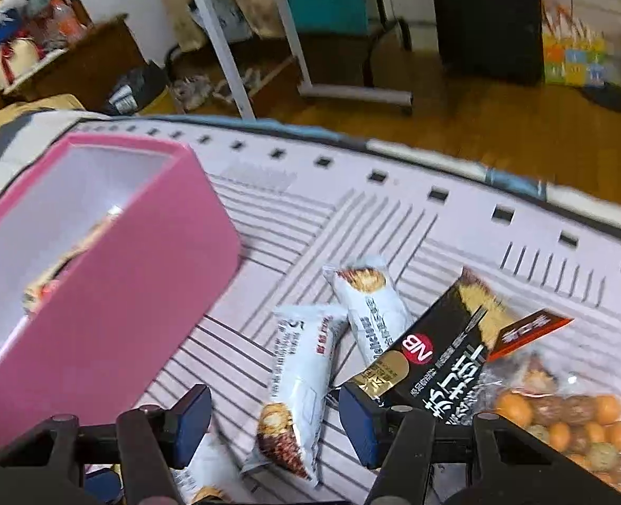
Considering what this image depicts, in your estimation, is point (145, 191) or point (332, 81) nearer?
point (145, 191)

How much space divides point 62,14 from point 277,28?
761 millimetres

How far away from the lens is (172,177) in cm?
21.2

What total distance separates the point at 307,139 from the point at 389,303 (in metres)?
0.231

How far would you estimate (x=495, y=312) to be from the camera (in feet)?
0.621

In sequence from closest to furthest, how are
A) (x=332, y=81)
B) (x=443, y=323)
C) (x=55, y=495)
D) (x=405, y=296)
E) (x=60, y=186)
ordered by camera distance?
(x=55, y=495), (x=443, y=323), (x=405, y=296), (x=60, y=186), (x=332, y=81)

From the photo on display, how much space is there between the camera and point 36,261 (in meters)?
0.323

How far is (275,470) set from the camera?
0.186 m

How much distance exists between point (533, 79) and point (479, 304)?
132.9cm

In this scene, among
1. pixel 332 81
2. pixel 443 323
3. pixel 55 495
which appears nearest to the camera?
pixel 55 495

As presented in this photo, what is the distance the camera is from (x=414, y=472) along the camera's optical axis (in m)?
0.065

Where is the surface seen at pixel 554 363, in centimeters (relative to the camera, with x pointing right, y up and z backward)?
(14.4, -5.8, -19.1)

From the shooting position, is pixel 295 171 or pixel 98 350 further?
pixel 295 171

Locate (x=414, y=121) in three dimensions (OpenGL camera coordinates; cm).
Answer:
(31.4, 39.5, -111.1)

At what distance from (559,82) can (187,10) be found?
4.844 feet

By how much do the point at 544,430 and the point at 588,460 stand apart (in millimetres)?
28

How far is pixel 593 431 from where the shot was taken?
12.8 centimetres

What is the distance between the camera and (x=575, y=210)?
0.871 feet

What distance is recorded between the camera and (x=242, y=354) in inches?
9.60

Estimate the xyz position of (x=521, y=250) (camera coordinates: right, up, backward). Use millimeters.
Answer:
(148, 5, -248)

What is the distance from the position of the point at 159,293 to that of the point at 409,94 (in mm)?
1091

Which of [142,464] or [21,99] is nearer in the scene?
[142,464]

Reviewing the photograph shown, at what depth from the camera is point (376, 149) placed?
357 millimetres
